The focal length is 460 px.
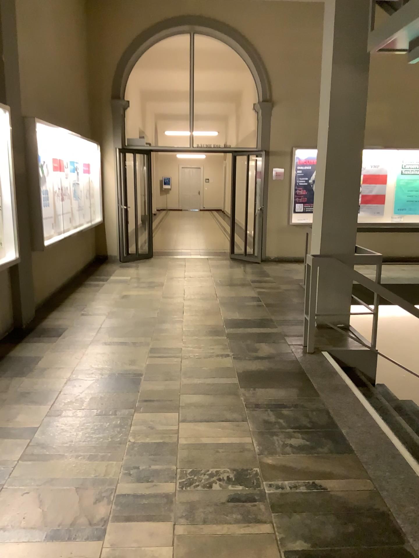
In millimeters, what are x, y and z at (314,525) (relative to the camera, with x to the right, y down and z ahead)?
(487, 1164, 2141)

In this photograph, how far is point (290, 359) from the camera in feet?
13.5

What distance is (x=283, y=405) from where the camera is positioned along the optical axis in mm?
3275

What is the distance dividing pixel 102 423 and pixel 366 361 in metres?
2.56

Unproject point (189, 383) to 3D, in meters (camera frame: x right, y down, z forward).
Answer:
(-0.15, 0.86, 3.61)

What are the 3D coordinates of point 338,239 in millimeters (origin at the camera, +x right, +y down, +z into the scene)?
(1226, -313, 4395)

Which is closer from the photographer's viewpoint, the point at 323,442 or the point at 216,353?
the point at 323,442

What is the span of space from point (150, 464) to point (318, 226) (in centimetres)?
270

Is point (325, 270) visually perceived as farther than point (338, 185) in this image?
No

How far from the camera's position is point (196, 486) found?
94.1 inches

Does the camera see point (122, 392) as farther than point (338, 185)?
No

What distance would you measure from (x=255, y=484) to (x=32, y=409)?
5.30 feet

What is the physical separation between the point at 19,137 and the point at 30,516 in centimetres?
354

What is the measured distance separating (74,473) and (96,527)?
17.5 inches

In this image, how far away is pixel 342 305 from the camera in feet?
14.6

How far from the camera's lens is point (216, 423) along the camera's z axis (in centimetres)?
303

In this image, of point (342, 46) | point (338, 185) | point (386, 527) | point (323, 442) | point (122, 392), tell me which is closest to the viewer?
point (386, 527)

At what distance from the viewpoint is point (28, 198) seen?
4691mm

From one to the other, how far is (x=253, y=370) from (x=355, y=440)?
118cm

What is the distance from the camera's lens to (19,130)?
14.8ft

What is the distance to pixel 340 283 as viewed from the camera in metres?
4.31

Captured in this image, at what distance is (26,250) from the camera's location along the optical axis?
4633mm

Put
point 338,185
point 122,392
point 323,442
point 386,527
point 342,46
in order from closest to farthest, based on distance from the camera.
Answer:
point 386,527 < point 323,442 < point 122,392 < point 342,46 < point 338,185
